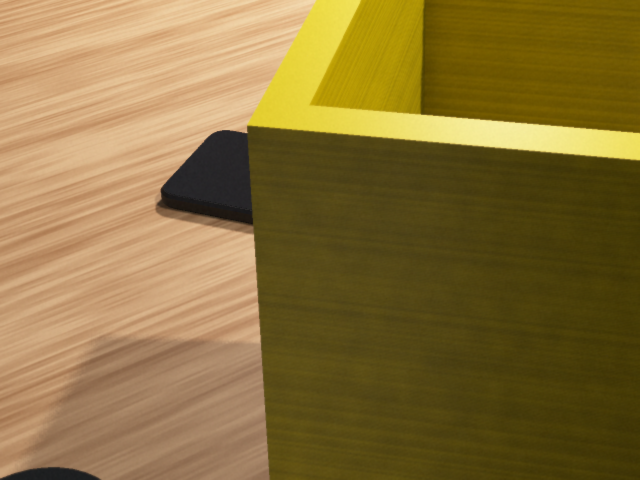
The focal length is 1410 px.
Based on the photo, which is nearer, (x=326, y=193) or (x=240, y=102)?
(x=326, y=193)

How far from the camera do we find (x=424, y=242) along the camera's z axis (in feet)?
1.11

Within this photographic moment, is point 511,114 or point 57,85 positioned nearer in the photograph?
point 511,114

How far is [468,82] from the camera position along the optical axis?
20.59 inches

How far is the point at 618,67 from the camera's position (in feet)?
1.66

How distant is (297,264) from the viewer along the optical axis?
13.81 inches

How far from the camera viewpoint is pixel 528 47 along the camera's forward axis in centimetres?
51.0

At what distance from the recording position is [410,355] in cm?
35.9

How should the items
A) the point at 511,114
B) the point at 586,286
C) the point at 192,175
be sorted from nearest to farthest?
the point at 586,286, the point at 511,114, the point at 192,175

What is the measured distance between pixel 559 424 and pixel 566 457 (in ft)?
0.04

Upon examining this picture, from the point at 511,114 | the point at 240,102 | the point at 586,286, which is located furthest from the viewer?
the point at 240,102

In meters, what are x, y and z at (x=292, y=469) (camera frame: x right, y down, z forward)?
(-0.008, 0.063, 0.390)

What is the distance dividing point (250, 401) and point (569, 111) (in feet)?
0.59

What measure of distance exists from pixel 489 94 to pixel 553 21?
3.8 cm

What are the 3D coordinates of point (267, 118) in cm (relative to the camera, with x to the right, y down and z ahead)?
(-1.2, -2.9, 33.4)

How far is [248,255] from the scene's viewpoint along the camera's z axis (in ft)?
2.23

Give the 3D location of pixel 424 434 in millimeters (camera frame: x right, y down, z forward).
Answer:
(28, 51, 372)

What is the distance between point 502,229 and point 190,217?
392 mm

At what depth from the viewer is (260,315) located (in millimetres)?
363

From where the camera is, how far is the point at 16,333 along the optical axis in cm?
63.2

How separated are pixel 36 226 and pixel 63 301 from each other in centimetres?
6.8

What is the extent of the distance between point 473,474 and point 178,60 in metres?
0.53

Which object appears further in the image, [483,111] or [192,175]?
[192,175]
